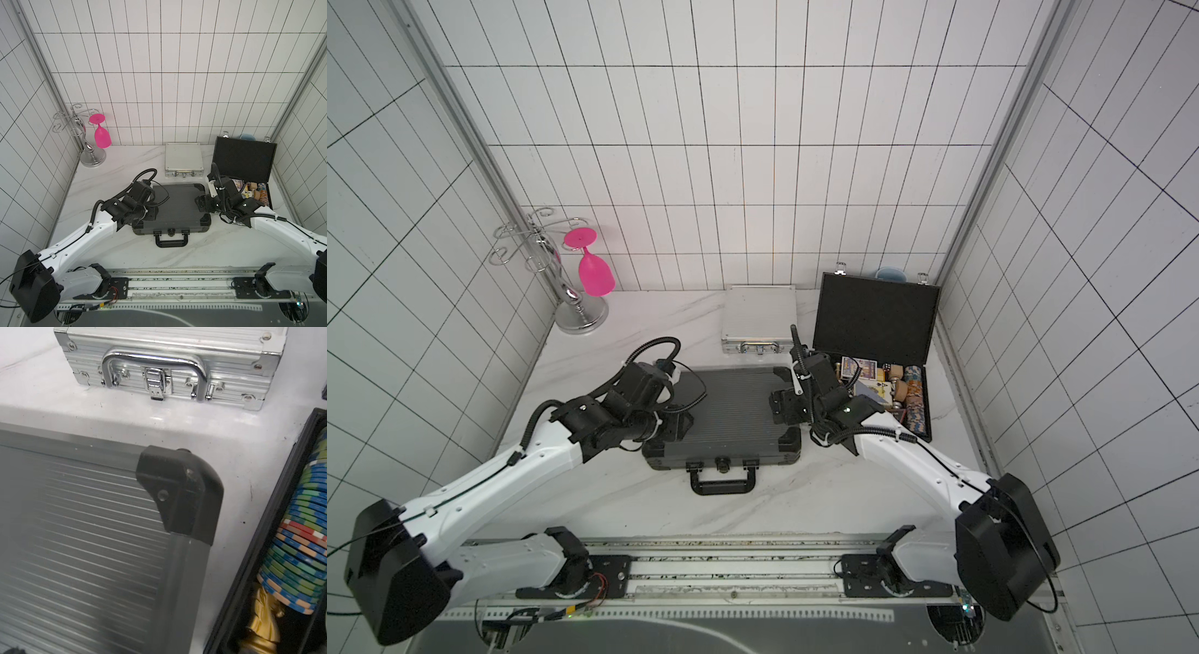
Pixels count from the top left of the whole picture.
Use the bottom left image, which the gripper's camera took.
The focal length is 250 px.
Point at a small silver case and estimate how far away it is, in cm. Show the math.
Pixel: (174, 337)
Edges: (64, 354), (282, 354)
Apparent span = 282 - 64 = 218 px
Physical span: about 20.4 cm
Distance from the camera = focal length * physical span / apparent span = 250 * 20.4 / 218 = 23.4 cm
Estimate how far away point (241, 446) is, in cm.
24.3
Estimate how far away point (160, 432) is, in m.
0.264
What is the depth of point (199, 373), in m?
0.218
